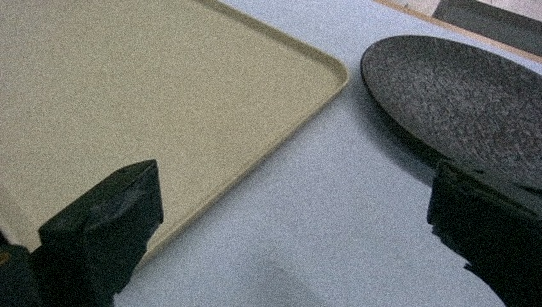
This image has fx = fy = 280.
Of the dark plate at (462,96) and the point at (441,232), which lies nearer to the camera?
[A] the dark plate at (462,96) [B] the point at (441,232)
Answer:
B
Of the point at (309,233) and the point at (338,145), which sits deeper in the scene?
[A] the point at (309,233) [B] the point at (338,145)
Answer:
B
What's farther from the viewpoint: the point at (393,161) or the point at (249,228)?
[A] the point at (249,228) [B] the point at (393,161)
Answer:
B
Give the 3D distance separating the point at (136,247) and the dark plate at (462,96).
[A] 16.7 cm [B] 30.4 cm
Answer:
B
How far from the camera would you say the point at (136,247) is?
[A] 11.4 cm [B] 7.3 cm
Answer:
B
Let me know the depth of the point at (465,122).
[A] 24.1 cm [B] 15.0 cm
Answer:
A
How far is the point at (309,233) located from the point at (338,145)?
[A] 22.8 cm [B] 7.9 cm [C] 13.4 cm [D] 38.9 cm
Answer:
B
